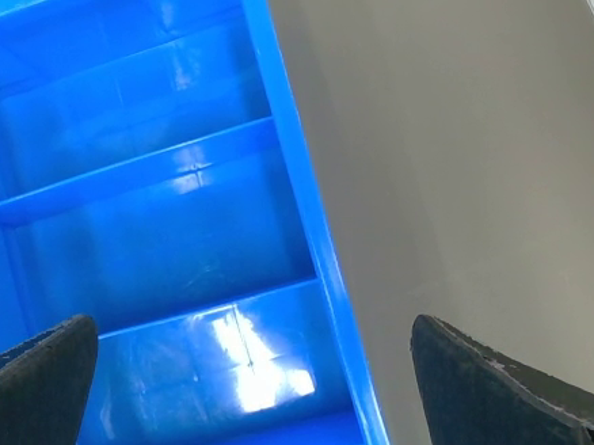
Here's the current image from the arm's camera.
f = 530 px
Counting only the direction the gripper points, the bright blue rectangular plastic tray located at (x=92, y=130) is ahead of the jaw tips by 7.5 inches.
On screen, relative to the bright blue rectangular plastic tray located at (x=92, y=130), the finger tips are lower.
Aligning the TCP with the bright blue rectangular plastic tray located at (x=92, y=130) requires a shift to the left.
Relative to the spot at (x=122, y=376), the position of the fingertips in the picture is higher.
